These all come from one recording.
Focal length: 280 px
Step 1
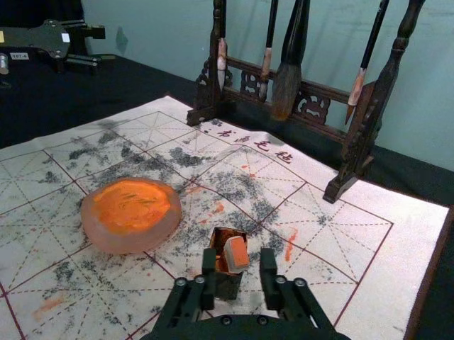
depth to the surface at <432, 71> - 0.347 m
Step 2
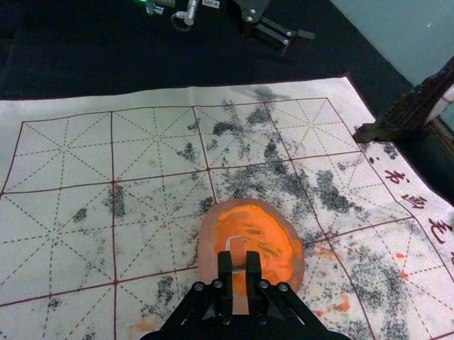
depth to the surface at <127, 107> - 0.341 m
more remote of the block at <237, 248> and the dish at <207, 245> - the dish
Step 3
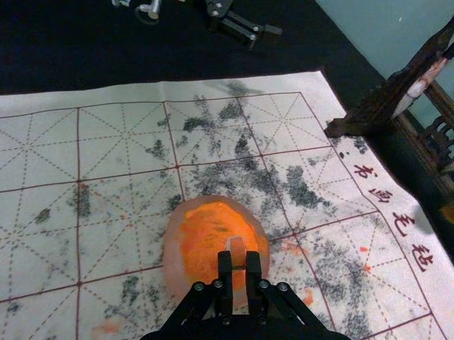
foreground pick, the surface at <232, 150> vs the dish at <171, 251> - the dish at <171, 251>
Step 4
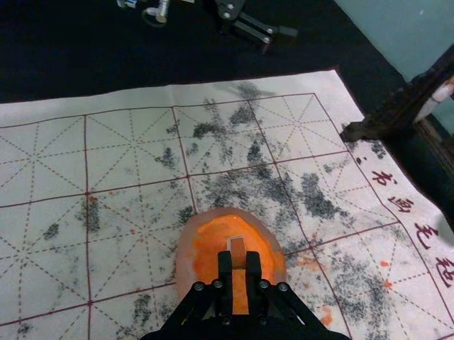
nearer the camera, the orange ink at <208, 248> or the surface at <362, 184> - the orange ink at <208, 248>
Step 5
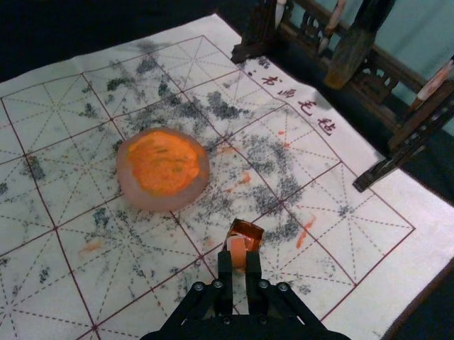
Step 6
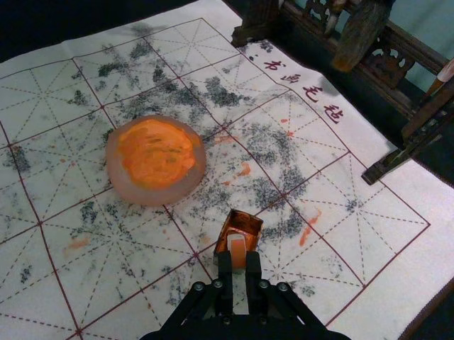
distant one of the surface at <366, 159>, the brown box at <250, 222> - the surface at <366, 159>
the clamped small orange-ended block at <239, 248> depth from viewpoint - 0.160 m
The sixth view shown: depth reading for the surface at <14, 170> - 0.265 m
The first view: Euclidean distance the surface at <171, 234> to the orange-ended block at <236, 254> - 0.116 m
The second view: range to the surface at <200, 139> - 0.325 m
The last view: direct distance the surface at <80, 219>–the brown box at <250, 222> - 0.150 m
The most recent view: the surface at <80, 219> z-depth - 0.243 m
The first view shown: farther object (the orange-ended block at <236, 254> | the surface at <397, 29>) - the surface at <397, 29>
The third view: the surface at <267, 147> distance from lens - 0.335 m
